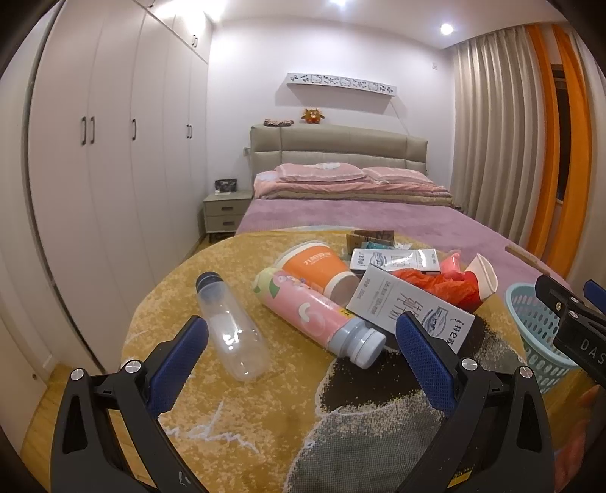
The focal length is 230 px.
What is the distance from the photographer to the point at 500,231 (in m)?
1.596

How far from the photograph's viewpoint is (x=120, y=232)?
94.5cm

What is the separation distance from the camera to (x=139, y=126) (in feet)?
3.176

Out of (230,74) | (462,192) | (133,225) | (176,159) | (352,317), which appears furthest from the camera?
(462,192)

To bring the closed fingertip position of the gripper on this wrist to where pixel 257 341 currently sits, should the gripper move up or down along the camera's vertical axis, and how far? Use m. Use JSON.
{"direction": "down", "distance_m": 0.048}

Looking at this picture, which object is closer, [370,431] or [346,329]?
[370,431]

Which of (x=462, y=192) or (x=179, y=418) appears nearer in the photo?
(x=179, y=418)

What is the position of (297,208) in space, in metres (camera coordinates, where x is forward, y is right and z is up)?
(1.433, -0.039, 0.269)

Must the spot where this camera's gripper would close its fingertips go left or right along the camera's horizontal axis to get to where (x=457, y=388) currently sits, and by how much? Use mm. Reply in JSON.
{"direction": "right", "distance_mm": 50}

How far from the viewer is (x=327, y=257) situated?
0.336m

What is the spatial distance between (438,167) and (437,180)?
16.9 cm

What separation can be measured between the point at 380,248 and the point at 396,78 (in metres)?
2.652

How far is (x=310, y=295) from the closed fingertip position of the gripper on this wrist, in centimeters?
12.9

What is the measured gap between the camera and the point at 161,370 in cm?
6.2

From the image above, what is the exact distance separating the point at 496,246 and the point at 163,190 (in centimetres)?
216.3

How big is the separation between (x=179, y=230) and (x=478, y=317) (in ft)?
6.333

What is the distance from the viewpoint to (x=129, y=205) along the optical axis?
1.015 metres

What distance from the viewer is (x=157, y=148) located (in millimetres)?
1238

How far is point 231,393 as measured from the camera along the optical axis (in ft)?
0.598

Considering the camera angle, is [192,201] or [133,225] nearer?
[133,225]

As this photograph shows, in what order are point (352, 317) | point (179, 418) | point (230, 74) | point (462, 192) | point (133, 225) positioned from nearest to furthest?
point (179, 418) → point (352, 317) → point (133, 225) → point (230, 74) → point (462, 192)

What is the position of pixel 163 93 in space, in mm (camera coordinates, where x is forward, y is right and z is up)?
(1129, -982, 1112)

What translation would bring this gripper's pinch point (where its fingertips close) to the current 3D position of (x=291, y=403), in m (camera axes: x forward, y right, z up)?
(0.047, -0.011, -0.101)

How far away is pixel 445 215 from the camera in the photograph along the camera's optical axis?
1476 millimetres

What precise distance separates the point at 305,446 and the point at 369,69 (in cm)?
283.4

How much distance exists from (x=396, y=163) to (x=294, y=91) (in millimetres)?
1302

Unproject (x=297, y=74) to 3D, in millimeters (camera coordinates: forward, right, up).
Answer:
(1846, -63, 1776)
